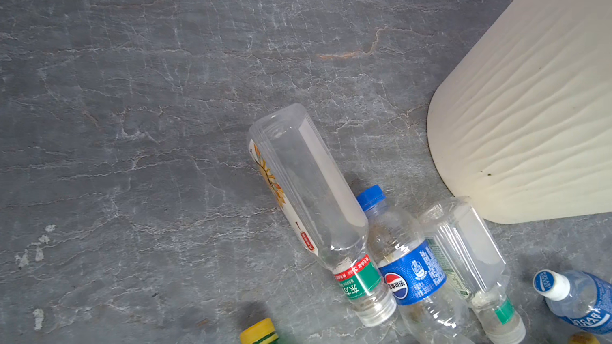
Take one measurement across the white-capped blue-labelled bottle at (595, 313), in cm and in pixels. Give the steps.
True span ≈ 5.9 cm
Opposite edges: (588, 331), (610, 283)
Span in the image = √((610 − 588)² + (331 − 283)²) = 53 px
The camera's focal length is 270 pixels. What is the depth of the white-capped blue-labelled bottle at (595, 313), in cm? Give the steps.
Depth = focal length × true span ÷ span in the image = 270 × 5.9 ÷ 53 = 30.1 cm
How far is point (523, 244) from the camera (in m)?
0.38
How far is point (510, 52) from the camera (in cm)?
24.5
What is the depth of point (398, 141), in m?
0.35
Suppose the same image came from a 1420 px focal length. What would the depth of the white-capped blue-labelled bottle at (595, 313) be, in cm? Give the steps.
Depth = focal length × true span ÷ span in the image = 1420 × 5.9 ÷ 53 = 158.1 cm
